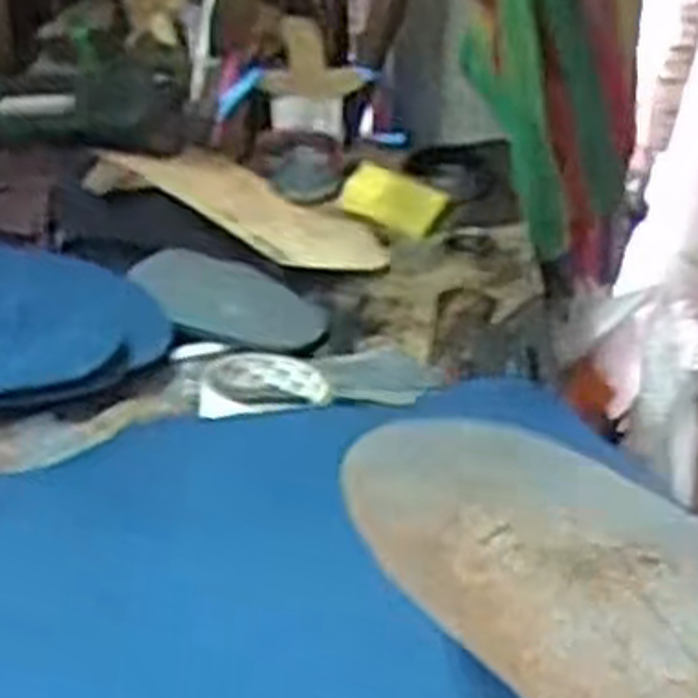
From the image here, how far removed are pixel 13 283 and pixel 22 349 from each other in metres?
0.071

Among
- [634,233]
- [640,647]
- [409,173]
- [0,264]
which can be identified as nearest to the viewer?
[640,647]

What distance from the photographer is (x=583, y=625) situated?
0.495 metres

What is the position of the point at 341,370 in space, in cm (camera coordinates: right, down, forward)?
(-0.5, 1.6, 89.9)

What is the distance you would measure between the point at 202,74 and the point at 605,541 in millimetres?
730

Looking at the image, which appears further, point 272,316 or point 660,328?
point 660,328

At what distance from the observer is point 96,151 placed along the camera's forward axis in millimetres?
1080

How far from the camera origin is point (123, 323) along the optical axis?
902mm

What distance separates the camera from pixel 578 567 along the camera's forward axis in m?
0.528

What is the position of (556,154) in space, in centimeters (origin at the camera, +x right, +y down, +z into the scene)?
(19.9, -18.5, 119.9)

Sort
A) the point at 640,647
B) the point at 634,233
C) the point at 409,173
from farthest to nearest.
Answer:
the point at 634,233, the point at 409,173, the point at 640,647

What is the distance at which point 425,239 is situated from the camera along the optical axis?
1091 millimetres

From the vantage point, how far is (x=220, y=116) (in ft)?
3.852

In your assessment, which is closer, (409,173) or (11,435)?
(11,435)

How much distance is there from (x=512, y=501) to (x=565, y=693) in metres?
0.123

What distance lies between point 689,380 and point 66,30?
708 mm

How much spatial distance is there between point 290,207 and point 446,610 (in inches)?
24.14

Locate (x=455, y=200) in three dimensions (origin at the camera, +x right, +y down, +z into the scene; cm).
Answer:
(9.5, -13.0, 111.4)

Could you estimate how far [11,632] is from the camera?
0.655 metres

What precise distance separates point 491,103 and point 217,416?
0.524 metres

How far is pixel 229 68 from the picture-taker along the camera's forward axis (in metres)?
1.137

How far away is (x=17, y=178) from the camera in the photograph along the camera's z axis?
1003 mm

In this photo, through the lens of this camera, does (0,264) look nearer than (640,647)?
No
